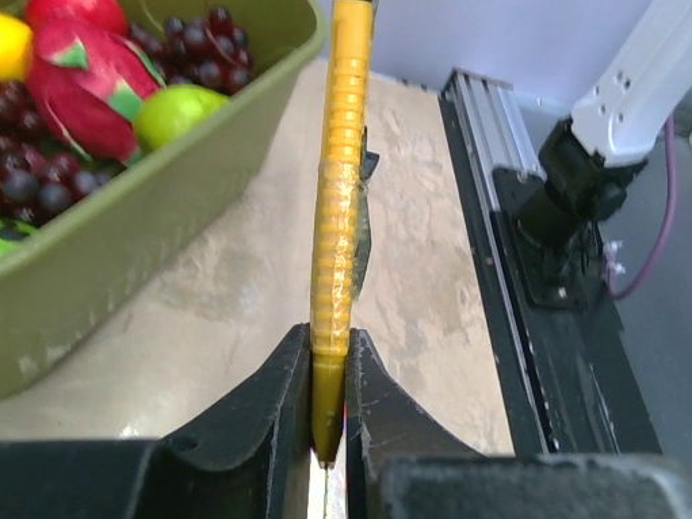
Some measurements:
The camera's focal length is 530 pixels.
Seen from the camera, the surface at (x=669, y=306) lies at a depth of 59.5 centimeters.
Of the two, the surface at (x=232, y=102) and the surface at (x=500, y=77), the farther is the surface at (x=500, y=77).
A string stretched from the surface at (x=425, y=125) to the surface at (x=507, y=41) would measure 18.8 centimeters.
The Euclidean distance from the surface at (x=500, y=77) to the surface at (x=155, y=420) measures 66.1 centimeters.
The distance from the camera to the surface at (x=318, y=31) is 38.8 centimeters.
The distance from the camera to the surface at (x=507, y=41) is 72.2 centimeters.
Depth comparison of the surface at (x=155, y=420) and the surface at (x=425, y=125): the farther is the surface at (x=425, y=125).
